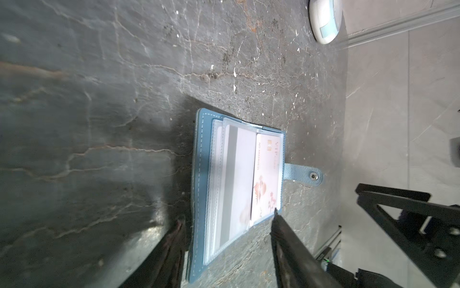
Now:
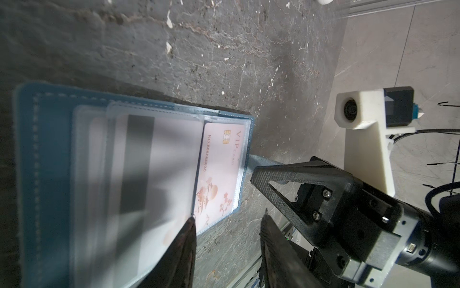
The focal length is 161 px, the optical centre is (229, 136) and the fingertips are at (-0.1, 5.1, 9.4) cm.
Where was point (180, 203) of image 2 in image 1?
[246, 191]
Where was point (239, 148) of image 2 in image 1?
[278, 155]
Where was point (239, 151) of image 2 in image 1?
[278, 158]
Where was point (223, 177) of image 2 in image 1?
[269, 178]
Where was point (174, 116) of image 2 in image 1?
[244, 127]
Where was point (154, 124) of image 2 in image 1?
[237, 132]
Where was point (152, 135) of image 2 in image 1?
[236, 139]
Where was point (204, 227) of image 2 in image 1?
[258, 218]
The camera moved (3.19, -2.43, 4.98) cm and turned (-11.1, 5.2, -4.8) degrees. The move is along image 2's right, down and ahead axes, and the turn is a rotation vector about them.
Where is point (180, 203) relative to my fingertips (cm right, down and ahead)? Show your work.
Match in image 1: (246, 191)
Lens distortion: small
With the camera's turn undone = (246, 191) rotated by (11.1, -5.2, 4.8) degrees = (228, 158)
Parallax in x = 228 - 180 = 48 px
Pixels from centre = 228 - 229 = -1 px
Depth = (focal length * move right - pixels from centre * move ahead) / parallax = (161 * 3.19 - (-1) * 4.98) / 48 = (513.59 - (-4.98)) / 48 = 518.57 / 48 = 10.8 cm
Right of the camera ~ -3.3 cm
Down from the camera ~ 4.2 cm
Offset = (right, down, depth) - fingertips = (-3.3, 4.2, 10.8) - (-0.1, 5.1, 9.4) = (-3.2, -0.9, 1.4) cm
Would closing now pinch that exact spot? no
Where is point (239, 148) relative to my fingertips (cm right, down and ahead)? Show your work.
Match in image 1: (278, 155)
Lens distortion: small
With the camera's turn undone = (278, 155) rotated by (11.1, -5.2, 4.8) degrees = (262, 127)
Parallax in x = 262 - 239 = 23 px
Pixels from centre = 262 - 229 = 33 px
Depth = (focal length * move right - pixels from centre * move ahead) / parallax = (161 * 3.19 - 33 * 4.98) / 23 = (513.59 - 164.34) / 23 = 349.25 / 23 = 15.2 cm
Right of the camera = (x - centre x) * depth / focal length = (239 - 229) * 15.2 / 161 = 0.9 cm
Down from the camera = (y - centre y) * depth / focal length = (148 - 136) * 15.2 / 161 = 1.1 cm
Offset = (right, down, depth) - fingertips = (0.9, 1.1, 15.2) - (-0.1, 5.1, 9.4) = (1.0, -4.0, 5.8) cm
Would closing now pinch that exact spot? no
